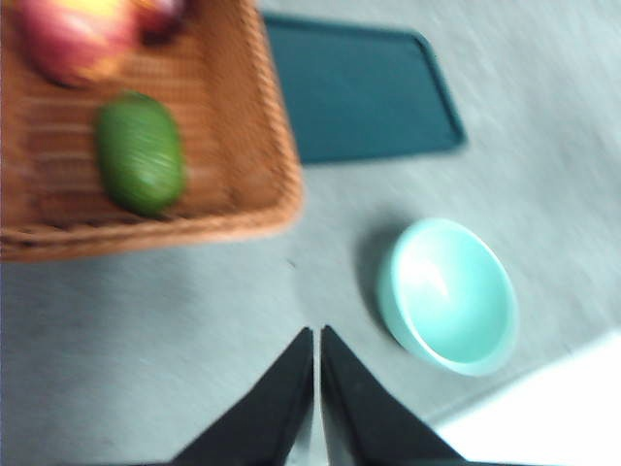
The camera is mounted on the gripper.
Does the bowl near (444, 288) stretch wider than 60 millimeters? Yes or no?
Yes

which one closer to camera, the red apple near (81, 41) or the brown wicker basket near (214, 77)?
The red apple

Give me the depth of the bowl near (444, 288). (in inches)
16.3 inches

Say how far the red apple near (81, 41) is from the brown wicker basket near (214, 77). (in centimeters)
11.0 centimeters

